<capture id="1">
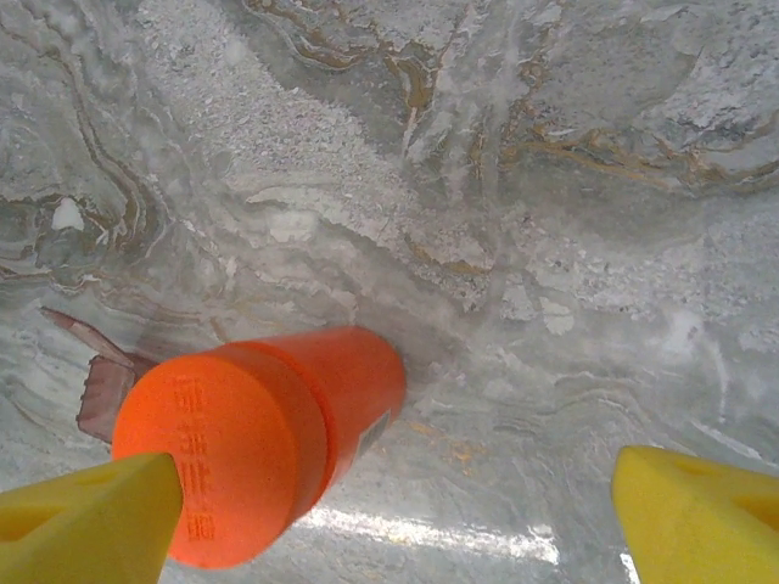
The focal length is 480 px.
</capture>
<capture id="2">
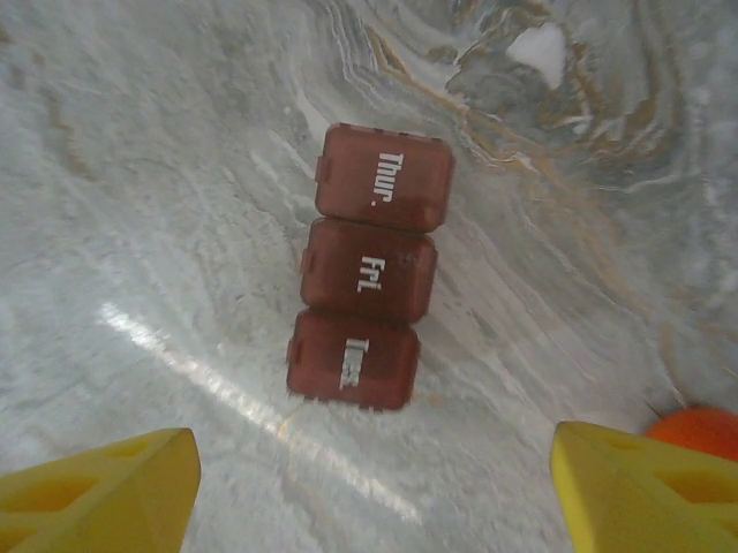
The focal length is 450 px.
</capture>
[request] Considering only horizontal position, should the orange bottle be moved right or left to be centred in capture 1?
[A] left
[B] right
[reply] B
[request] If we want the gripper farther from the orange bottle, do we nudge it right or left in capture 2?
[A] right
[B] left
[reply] B
